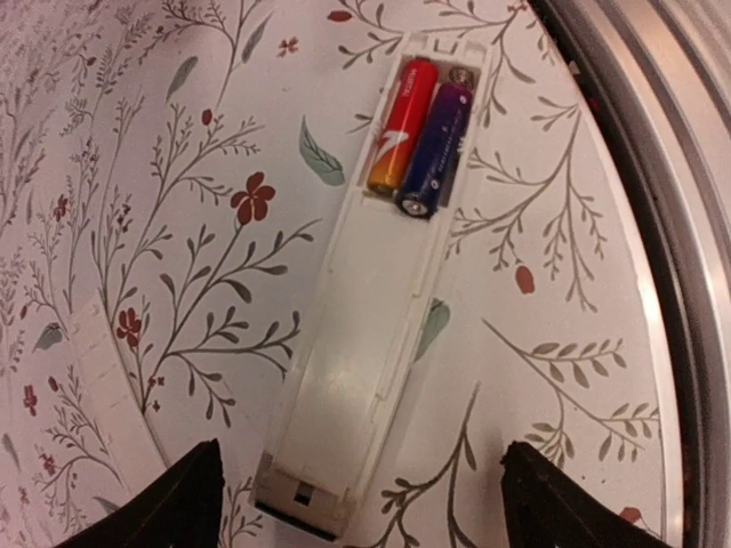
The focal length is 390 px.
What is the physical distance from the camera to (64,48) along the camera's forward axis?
0.650ft

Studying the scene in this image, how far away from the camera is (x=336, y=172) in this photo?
0.128 metres

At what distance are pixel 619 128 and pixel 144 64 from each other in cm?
22.1

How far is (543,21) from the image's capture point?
124mm

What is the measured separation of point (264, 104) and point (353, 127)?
0.040 meters

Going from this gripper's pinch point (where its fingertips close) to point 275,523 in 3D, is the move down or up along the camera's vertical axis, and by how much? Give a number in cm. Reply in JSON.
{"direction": "down", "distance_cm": 3.6}

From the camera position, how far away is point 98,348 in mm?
135

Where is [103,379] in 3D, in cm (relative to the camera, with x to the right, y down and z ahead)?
(-10.7, 4.6, 13.2)

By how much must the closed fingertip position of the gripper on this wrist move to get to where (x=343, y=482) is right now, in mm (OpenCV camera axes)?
(-5, 2, -6)

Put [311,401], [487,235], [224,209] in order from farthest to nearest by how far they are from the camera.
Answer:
1. [224,209]
2. [487,235]
3. [311,401]

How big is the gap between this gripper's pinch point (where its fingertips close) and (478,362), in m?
0.044

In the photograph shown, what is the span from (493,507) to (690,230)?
11.1 centimetres

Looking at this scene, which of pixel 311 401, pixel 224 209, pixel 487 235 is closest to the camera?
pixel 311 401

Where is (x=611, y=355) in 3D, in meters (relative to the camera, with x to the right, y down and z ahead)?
(0.075, 0.026, 0.099)

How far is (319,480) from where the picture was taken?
8.9 centimetres

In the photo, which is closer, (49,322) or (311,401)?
(311,401)

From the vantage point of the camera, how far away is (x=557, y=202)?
0.363ft

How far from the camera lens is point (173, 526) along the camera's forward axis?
0.064 m

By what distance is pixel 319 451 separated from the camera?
0.296 ft

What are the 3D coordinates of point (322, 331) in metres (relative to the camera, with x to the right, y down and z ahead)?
(-0.010, 0.016, 0.096)

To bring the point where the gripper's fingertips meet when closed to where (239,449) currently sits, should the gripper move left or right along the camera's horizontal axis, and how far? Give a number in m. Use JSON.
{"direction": "left", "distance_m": 0.042}

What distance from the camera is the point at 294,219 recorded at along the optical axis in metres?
0.128

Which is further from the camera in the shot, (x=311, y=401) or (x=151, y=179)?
(x=151, y=179)

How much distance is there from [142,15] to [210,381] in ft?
0.713

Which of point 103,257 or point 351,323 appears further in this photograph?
point 103,257

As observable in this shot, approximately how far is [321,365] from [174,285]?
0.075 m

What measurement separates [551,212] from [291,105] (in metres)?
0.100
